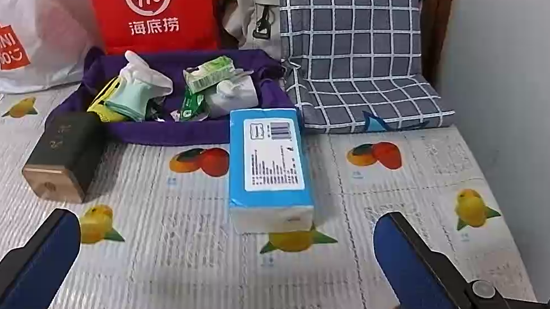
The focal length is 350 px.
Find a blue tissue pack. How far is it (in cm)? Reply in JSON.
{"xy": [269, 178], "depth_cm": 37.1}
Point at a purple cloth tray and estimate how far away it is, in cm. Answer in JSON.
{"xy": [101, 67], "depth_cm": 64.8}
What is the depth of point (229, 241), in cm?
37.5
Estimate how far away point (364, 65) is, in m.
0.579
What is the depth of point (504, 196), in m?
0.479
